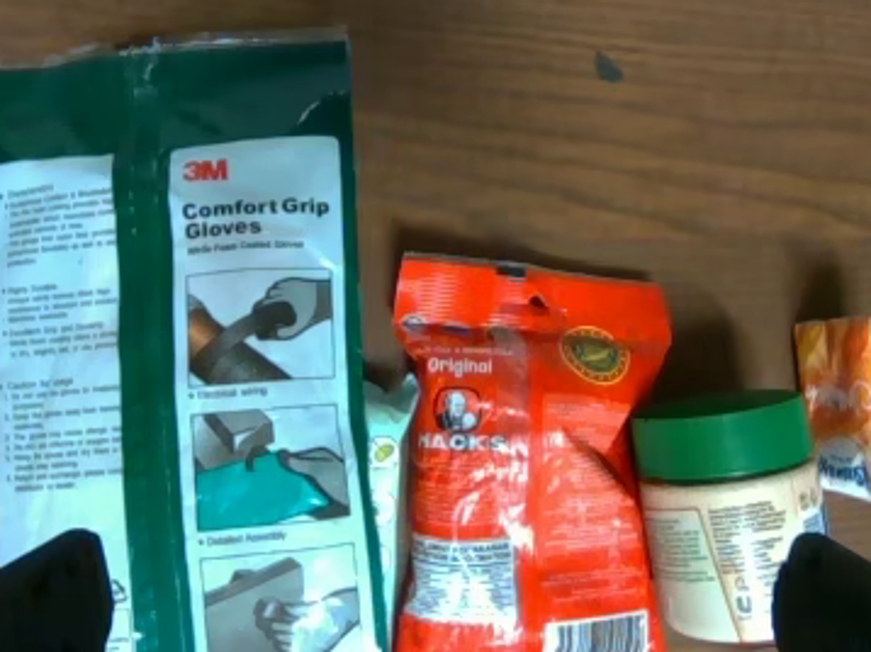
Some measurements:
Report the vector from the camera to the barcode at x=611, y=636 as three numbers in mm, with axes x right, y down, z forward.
(66, 128, 298)
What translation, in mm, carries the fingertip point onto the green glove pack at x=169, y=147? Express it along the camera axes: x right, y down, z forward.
(-94, -87, 185)
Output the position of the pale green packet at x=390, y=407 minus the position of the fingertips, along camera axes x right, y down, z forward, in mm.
(-16, 6, 196)
